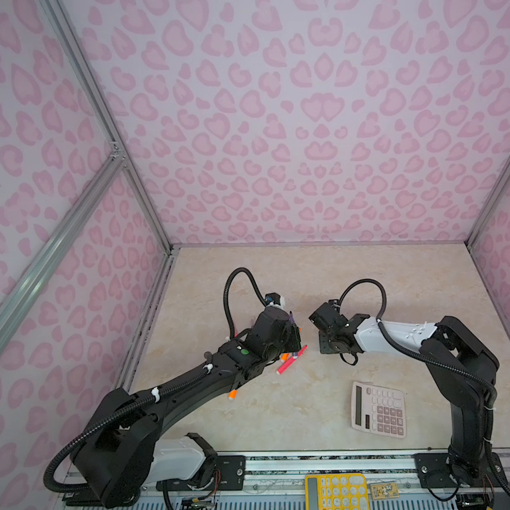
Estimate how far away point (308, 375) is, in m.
0.905
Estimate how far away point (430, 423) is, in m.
0.821
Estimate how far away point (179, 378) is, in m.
0.516
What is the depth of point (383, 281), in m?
1.125
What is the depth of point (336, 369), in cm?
91.2
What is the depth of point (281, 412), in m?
0.841
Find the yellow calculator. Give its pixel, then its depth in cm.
(338, 489), 71.4 cm
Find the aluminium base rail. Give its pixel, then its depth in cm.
(333, 481), 72.3 cm
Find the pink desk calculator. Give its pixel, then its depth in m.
(376, 409), 0.823 m
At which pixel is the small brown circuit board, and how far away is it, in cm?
(378, 490), 71.5 cm
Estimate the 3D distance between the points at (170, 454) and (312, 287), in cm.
67.1
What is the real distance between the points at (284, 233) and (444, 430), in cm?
82.0
